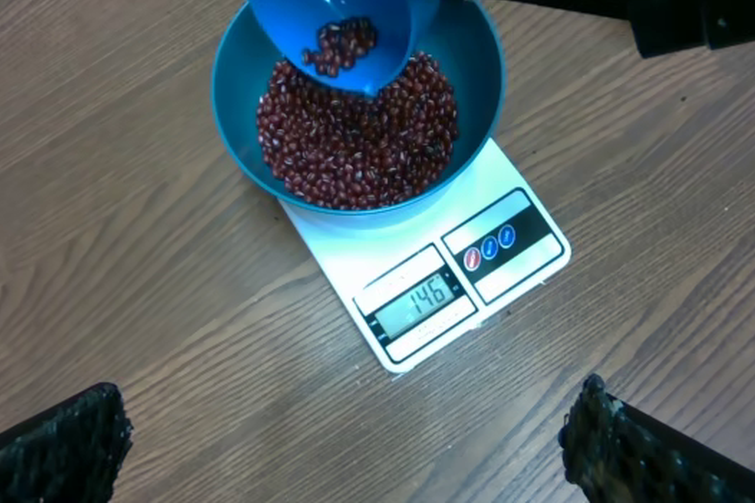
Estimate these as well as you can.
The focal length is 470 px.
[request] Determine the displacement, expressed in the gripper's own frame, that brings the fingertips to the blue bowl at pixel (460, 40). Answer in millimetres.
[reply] right by 67 millimetres, then up by 59 millimetres, then forward by 253 millimetres
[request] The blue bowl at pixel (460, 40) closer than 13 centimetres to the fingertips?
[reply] no
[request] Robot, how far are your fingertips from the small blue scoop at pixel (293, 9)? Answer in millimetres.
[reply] 216 millimetres
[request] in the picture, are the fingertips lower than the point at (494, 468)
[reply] no
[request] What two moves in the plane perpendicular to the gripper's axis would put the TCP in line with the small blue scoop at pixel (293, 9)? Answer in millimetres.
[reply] left by 32 millimetres, then up by 76 millimetres
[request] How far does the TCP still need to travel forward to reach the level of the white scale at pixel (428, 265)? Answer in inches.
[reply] 8.3 inches
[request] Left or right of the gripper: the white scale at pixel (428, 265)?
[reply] right
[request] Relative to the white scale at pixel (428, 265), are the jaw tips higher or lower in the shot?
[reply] lower
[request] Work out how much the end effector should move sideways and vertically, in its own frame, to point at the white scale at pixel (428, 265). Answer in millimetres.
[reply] right by 50 millimetres, then down by 80 millimetres
